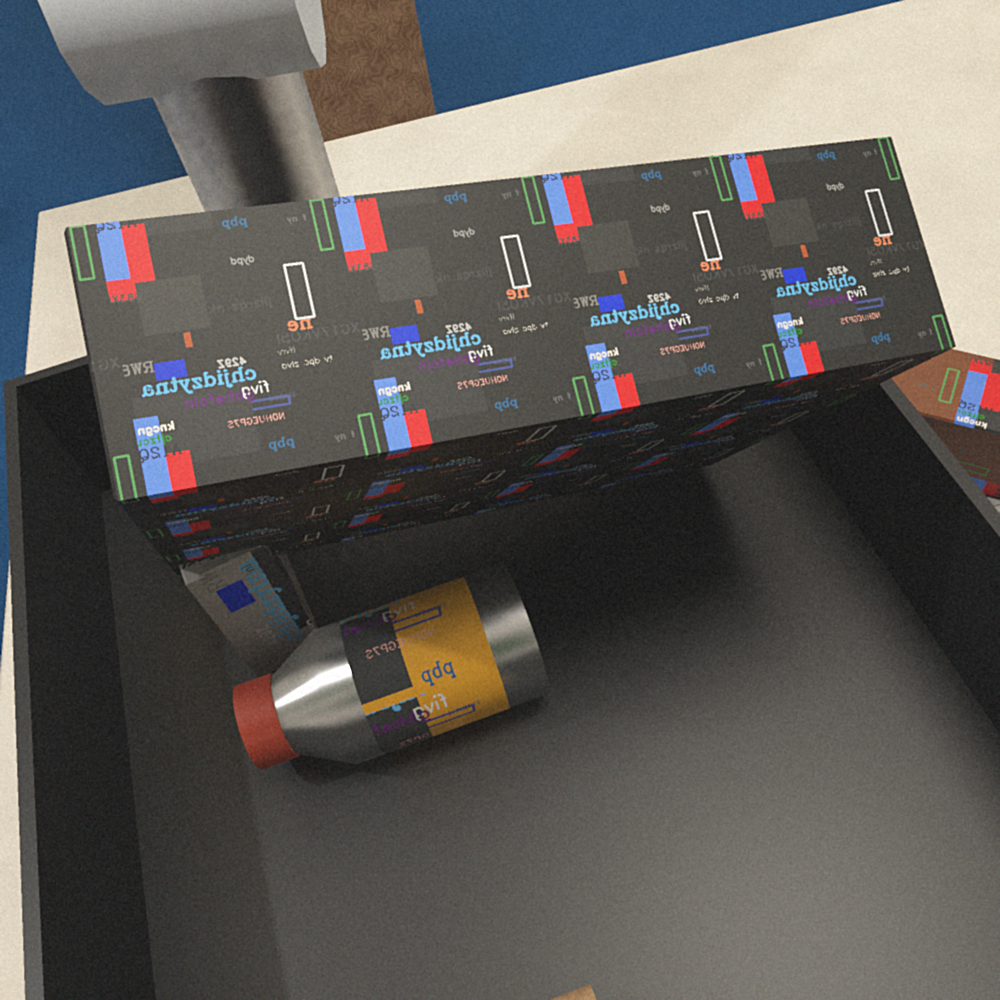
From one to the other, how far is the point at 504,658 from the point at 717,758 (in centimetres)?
8.3

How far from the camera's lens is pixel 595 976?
297 millimetres

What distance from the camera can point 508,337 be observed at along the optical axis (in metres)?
0.225

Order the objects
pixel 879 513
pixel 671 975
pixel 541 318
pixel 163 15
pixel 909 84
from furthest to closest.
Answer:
pixel 909 84 → pixel 879 513 → pixel 163 15 → pixel 671 975 → pixel 541 318

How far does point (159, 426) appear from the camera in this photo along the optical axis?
20.3 centimetres

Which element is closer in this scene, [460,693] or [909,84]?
[460,693]

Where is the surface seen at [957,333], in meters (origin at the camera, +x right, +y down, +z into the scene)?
(0.205, -0.075, 0.431)

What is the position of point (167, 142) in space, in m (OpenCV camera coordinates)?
(-0.762, -0.819, 2.203)

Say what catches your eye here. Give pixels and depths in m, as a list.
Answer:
- box (489, 339): 0.224 m

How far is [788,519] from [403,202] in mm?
222

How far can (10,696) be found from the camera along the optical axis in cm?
38.3

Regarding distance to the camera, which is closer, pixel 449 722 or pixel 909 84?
pixel 449 722

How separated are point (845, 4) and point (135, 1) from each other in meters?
2.301

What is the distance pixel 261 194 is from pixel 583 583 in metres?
0.203

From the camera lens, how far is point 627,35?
2228mm

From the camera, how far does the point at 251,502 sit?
0.235m

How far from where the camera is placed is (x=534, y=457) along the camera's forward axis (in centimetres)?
26.9

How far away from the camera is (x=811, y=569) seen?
1.206ft
